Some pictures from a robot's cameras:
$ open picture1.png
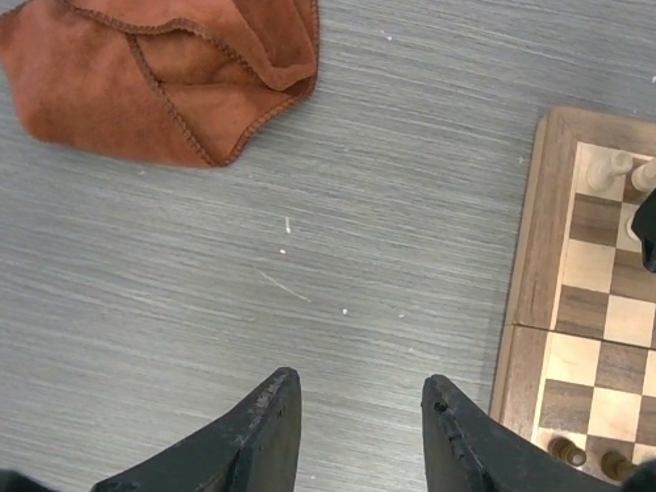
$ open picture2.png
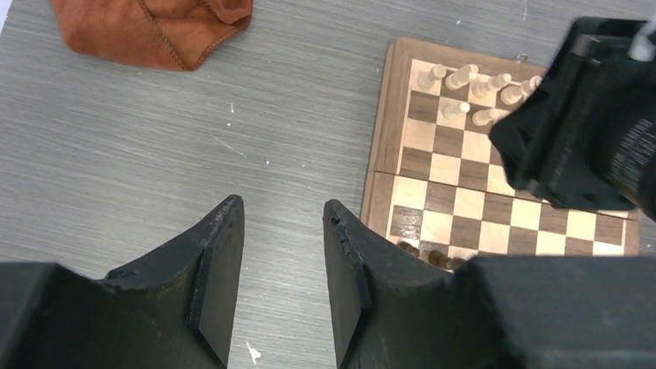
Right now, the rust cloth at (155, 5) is 11 in from the gripper tips.
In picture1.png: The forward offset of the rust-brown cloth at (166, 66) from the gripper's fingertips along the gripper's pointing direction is 10 in.
